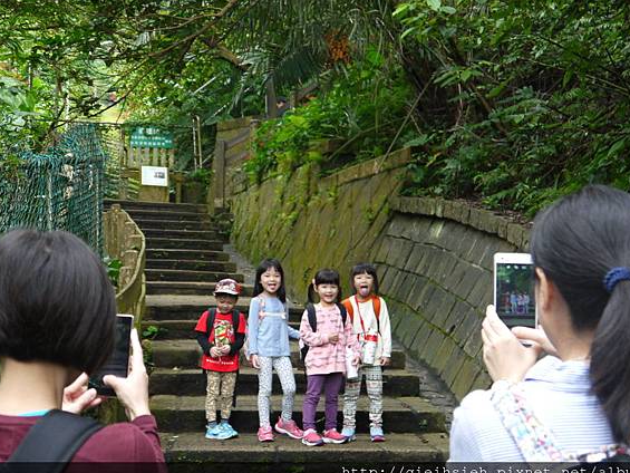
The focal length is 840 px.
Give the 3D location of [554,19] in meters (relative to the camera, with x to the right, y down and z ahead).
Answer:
(1.97, -1.79, 6.93)

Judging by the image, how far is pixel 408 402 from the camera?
732cm

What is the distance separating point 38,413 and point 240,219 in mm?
13696

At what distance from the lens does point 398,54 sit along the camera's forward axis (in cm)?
925

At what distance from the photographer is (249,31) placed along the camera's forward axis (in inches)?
340

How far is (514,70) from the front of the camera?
796 centimetres

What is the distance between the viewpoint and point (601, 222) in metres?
1.57

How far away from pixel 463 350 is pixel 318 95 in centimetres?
633

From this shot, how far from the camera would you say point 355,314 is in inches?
258

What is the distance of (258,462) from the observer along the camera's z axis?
20.0 feet

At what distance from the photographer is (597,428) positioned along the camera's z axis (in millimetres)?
1521

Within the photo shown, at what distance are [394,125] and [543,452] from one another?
9.32 metres

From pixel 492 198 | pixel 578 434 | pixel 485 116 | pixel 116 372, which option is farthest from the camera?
pixel 485 116

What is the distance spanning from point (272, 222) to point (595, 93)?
22.2ft

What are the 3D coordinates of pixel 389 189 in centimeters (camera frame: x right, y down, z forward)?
(88, -56, 994)

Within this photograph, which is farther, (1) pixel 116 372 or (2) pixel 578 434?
(1) pixel 116 372

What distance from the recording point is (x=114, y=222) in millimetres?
12271

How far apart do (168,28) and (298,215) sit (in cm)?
461

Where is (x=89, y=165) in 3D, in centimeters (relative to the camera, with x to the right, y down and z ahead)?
(-215, -68, 804)

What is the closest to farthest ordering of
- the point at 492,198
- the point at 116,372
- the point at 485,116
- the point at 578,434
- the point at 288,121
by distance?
1. the point at 578,434
2. the point at 116,372
3. the point at 492,198
4. the point at 485,116
5. the point at 288,121

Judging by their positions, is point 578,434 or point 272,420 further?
point 272,420

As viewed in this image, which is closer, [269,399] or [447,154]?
[269,399]

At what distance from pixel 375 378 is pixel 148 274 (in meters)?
5.78
